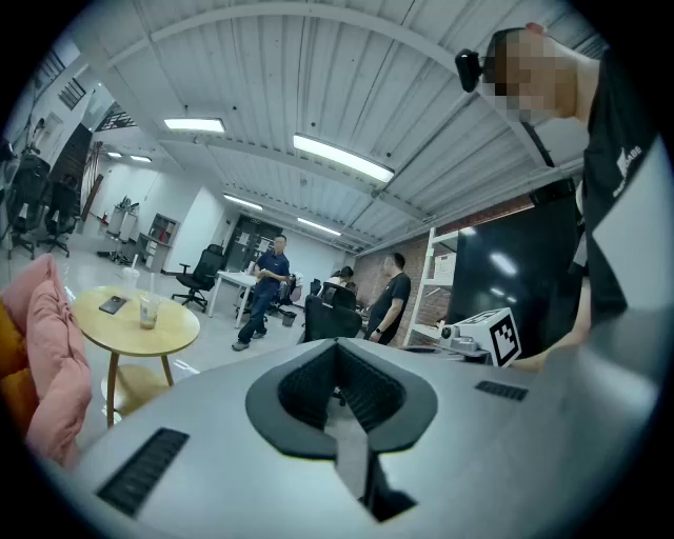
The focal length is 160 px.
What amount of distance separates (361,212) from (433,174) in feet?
5.906

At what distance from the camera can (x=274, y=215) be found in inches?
172.54

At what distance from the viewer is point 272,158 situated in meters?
2.120

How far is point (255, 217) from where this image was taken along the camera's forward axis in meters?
4.660

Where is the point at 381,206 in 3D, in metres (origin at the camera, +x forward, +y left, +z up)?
(3.005, -0.930, 1.154)

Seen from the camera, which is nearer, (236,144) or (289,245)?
(236,144)

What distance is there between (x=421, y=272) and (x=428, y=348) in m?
2.576

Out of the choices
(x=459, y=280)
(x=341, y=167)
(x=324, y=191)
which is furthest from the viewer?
(x=324, y=191)

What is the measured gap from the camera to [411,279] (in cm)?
261.4

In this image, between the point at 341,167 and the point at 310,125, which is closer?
the point at 310,125

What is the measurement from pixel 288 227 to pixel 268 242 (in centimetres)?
79.4

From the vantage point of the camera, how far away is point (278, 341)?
91.81 inches

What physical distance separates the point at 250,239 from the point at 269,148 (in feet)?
10.554

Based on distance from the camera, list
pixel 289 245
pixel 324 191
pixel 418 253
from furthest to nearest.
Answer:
pixel 289 245, pixel 324 191, pixel 418 253

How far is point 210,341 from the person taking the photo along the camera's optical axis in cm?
149.2

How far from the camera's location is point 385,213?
10.415 ft

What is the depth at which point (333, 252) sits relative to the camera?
5074 mm

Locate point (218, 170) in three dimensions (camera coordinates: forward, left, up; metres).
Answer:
(2.970, 2.795, 2.271)

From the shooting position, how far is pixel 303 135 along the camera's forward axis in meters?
1.398

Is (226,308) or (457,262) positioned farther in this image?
(226,308)

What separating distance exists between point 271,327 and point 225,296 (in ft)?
5.476

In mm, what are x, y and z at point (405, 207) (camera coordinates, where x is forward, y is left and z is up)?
(2564, -1240, 993)

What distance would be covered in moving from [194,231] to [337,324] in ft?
14.519
